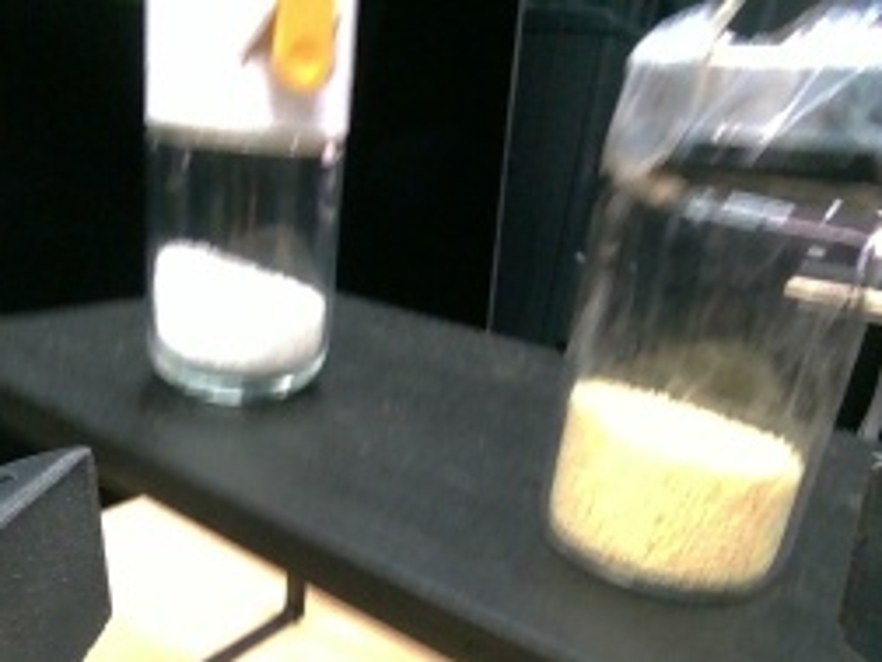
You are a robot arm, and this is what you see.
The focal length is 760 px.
Q: I'm curious how wide the plastic-wrapped jar seen at (x=740, y=246) is. Give it in millimeters. Just the number.
A: 54
Q: What's the range from the camera to the plastic-wrapped jar seen at (x=740, y=246), in millimeters? Just the number.
A: 139
Q: What is the maximum extent of the plastic-wrapped jar seen at (x=740, y=246), in millimeters? Just the number.
A: 103
